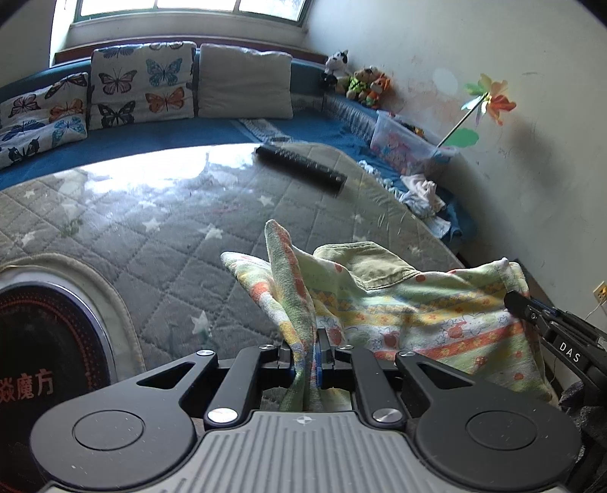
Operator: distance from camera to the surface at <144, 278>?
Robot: about 23.6 centimeters
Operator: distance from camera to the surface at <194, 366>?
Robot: about 8.3 centimeters
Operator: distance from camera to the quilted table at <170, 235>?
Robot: about 28.3 centimeters
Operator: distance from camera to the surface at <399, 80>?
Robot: about 142.8 centimeters
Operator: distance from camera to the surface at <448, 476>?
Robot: about 3.8 centimeters
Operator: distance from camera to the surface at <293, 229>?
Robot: about 34.7 centimeters
